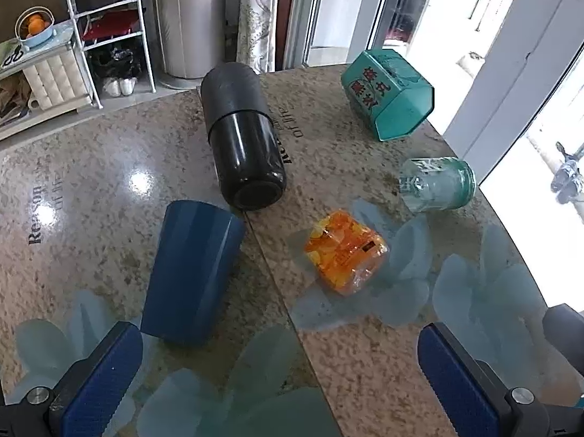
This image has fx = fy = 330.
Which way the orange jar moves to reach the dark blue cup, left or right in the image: left.
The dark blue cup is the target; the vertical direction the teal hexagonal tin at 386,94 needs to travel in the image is down.
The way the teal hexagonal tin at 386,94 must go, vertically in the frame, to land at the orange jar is down.
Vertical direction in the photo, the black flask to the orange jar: down.
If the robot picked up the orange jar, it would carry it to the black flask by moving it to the left in the frame.
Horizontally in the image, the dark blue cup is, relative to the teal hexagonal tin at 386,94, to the left.
